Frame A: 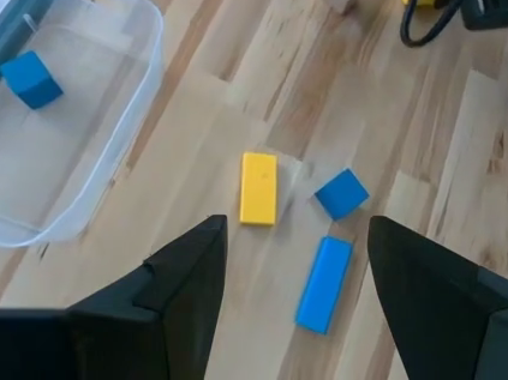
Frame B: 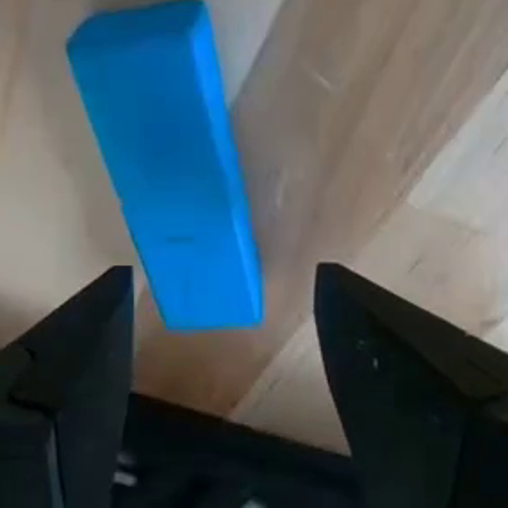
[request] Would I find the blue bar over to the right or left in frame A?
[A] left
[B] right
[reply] B
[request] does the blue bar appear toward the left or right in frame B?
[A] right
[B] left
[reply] B
